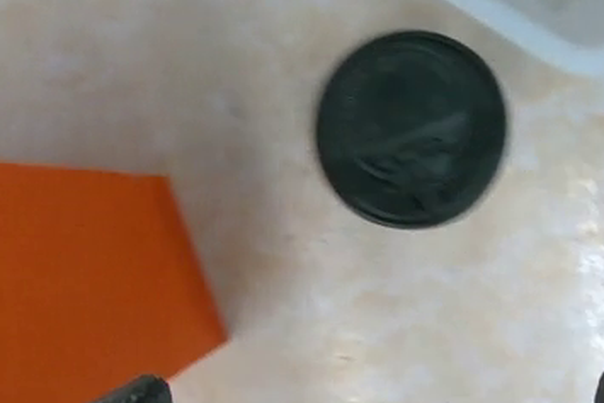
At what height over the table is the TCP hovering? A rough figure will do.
31cm
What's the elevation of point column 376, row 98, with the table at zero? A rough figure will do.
12cm
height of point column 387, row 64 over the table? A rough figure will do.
12cm
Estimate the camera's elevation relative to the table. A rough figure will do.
45cm
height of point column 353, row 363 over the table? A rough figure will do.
0cm
